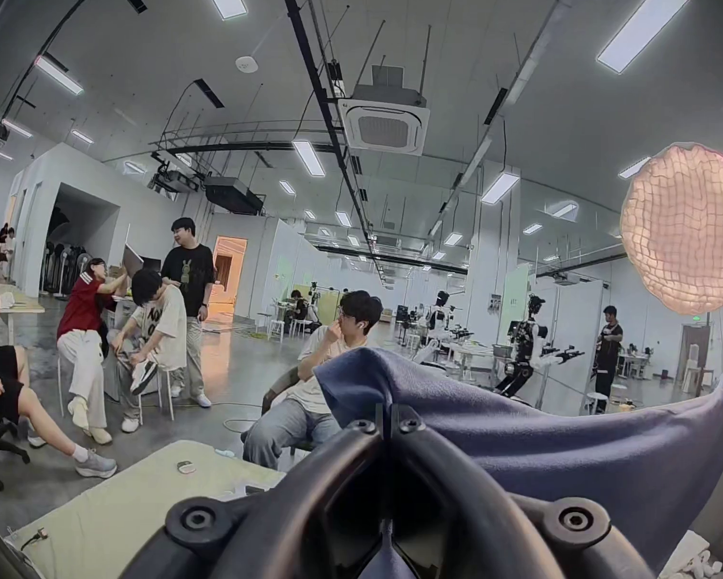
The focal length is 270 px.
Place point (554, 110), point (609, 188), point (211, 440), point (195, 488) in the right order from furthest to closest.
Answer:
point (609, 188) → point (554, 110) → point (211, 440) → point (195, 488)

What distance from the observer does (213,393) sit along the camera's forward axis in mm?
2479

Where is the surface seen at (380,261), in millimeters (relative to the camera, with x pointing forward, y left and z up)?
(7969, -552, 814)

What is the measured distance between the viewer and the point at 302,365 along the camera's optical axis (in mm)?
1474

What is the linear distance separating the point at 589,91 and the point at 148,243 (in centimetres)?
982.8

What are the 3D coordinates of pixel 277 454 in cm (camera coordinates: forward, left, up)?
(99.1, 36.9, -69.8)

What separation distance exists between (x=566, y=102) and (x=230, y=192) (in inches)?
292.23

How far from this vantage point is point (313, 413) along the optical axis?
1.28 meters

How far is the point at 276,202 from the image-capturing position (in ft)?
24.70

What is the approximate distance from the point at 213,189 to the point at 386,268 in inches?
207.30

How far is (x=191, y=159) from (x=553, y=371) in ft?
28.87

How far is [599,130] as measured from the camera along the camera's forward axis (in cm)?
313.8

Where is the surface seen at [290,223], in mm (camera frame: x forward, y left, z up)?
(7801, 2124, 1965)

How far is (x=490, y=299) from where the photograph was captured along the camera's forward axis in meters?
5.50

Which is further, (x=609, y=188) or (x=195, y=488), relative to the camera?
(x=609, y=188)

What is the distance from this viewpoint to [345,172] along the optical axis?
16.539ft

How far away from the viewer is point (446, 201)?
23.899 feet

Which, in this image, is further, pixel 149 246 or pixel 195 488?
pixel 149 246

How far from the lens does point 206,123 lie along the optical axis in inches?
224.85

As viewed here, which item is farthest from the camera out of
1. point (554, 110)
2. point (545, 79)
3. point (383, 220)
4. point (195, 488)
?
point (383, 220)

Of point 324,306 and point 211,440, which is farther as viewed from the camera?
point 324,306

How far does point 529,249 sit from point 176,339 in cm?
882.2

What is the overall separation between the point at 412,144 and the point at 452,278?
16.501 ft
